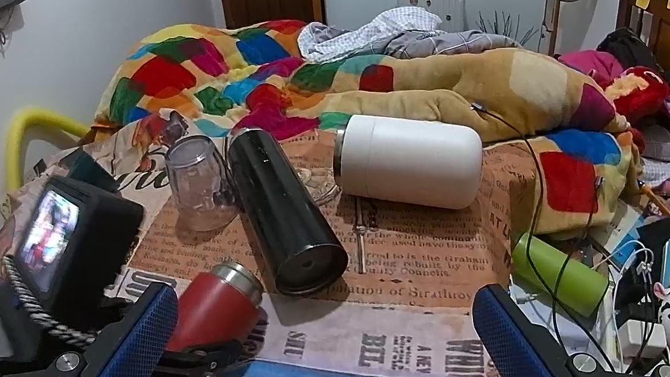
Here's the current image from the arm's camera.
What size is the white tumbler along its longest edge? A rough figure will do.
The true length of the white tumbler, not its pixel size, is 14 cm.
The white tumbler width? A rough figure will do.
Edge to edge, the white tumbler spans 8 cm.
